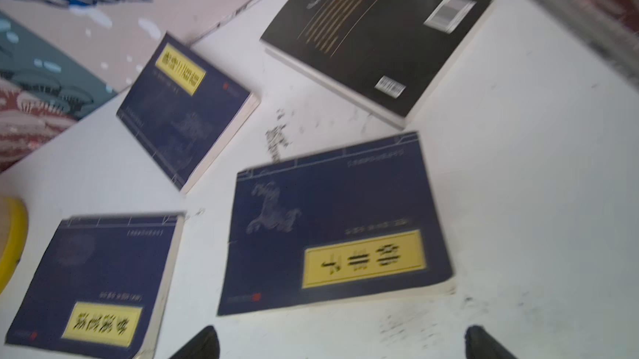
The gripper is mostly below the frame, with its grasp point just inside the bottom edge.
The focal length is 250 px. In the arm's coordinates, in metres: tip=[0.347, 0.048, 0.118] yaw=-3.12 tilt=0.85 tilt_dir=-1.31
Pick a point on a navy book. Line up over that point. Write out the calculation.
Navy book: at (92, 306)
Spot straight below the gripper: (379, 316)
Offset right in the image ≈ -0.294 m
Offset up in the image ≈ 0.001 m
Image right, in the arm's axes = (cos(yaw), sin(yaw)) = (cos(-3.12), sin(-3.12)) = (-1.000, -0.022)
Image up, in the arm's axes = (-sin(yaw), cos(yaw)) = (0.022, -1.000)
Move = offset right × image right + offset up × image up = -0.294 × (-1.000, -0.022) + 0.001 × (0.022, -1.000) = (0.294, 0.005) m
Goal = tip + move = (0.347, 0.048) + (0.294, 0.005) = (0.641, 0.053) m
Distance to move = √(0.294² + 0.005²) = 0.294 m
Lined up to begin with (within 0.02 m)? 0.294 ≥ 0.02, so no
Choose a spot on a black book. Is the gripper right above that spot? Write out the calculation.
Black book: at (374, 37)
Spot straight below the gripper: (379, 316)
Offset right in the image ≈ 0.009 m (measured parallel to the ground, though from here the point appears left of the landing spot)
Offset up in the image ≈ 0.247 m
Image right, in the arm's axes = (cos(yaw), sin(yaw)) = (cos(-3.12), sin(-3.12)) = (-1.000, -0.022)
Image up, in the arm's axes = (-sin(yaw), cos(yaw)) = (0.022, -1.000)
Move = offset right × image right + offset up × image up = 0.009 × (-1.000, -0.022) + 0.247 × (0.022, -1.000) = (-0.004, -0.247) m
Goal = tip + move = (0.347, 0.048) + (-0.004, -0.247) = (0.343, -0.199) m
Distance to move = √((-0.004)² + (-0.247)²) = 0.247 m
Lined up (within 0.02 m)? 0.247 ≥ 0.02, so no
